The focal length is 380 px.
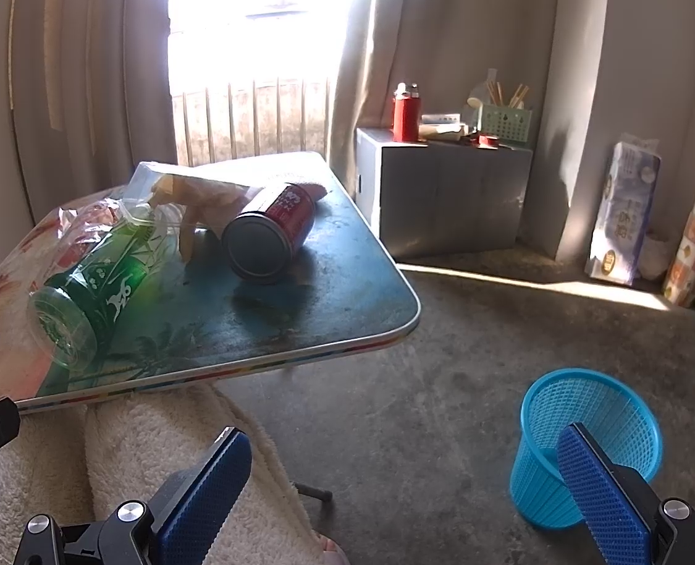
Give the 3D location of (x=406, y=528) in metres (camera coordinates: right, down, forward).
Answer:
(0.089, 0.419, 0.549)

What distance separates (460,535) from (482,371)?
417 mm

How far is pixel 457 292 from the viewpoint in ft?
3.70

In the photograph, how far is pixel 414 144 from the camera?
1.11 metres

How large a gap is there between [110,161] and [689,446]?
188.3 centimetres

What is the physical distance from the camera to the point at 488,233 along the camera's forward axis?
1.30m

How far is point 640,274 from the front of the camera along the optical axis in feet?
3.77

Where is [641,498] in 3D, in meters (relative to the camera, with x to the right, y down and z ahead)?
(0.064, 0.047, 0.056)

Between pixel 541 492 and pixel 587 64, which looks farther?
pixel 587 64

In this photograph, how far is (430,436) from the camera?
28.07 inches

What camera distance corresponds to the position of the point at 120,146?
106.8cm

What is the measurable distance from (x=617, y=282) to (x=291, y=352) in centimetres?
136.7

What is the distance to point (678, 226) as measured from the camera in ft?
3.65

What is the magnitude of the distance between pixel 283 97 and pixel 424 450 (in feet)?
6.96

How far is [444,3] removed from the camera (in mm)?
1059

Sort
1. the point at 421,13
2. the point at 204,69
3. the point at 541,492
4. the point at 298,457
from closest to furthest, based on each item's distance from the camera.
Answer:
the point at 541,492
the point at 298,457
the point at 421,13
the point at 204,69

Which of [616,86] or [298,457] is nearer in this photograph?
[298,457]
